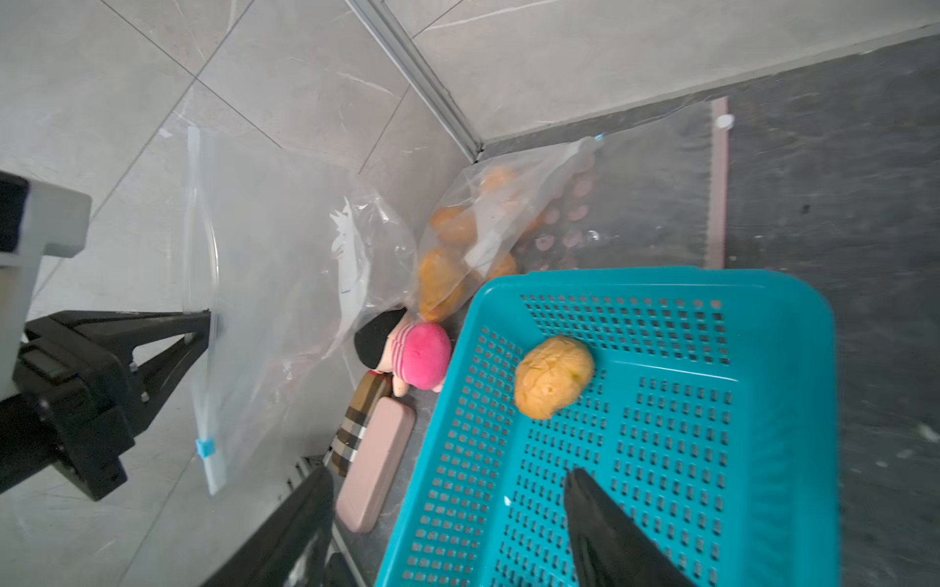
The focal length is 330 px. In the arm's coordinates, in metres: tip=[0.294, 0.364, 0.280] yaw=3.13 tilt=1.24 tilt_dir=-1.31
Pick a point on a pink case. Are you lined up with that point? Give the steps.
Pink case: pixel (364, 492)
Where the gripper would land, going straight down: (665, 546)
Error right in the picture ≈ -0.354 m
Error up in the picture ≈ 0.068 m
Picture right, in the arm's axes = (cos(yaw), sin(yaw)) = (cos(3.13), sin(3.13)) = (-1.000, 0.012)
Picture up, in the arm's axes = (-sin(yaw), cos(yaw)) = (-0.012, -1.000)
Move = error right × picture right + error up × picture up = -0.354 × (-1.000, 0.012) + 0.068 × (-0.012, -1.000) = (0.353, -0.072) m
Target = tip + move = (0.294, 0.364) + (0.353, -0.072) = (0.647, 0.292) m
Distance to move = √(0.353² + (-0.072)²) = 0.360 m
Lined up (within 0.02 m)? 0.360 ≥ 0.02, so no
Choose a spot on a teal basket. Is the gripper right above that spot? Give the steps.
Teal basket: pixel (700, 424)
Where the gripper would land, going straight down: (665, 546)
Error right in the picture ≈ 0.054 m
Error up in the picture ≈ 0.075 m
Picture right, in the arm's axes = (cos(yaw), sin(yaw)) = (cos(3.13), sin(3.13)) = (-1.000, 0.012)
Picture up, in the arm's axes = (-sin(yaw), cos(yaw)) = (-0.012, -1.000)
Move = error right × picture right + error up × picture up = 0.054 × (-1.000, 0.012) + 0.075 × (-0.012, -1.000) = (-0.055, -0.074) m
Target = tip + move = (0.294, 0.364) + (-0.055, -0.074) = (0.239, 0.290) m
Distance to move = √((-0.055)² + (-0.074)²) = 0.092 m
Lined up (within 0.02 m)? 0.092 ≥ 0.02, so no
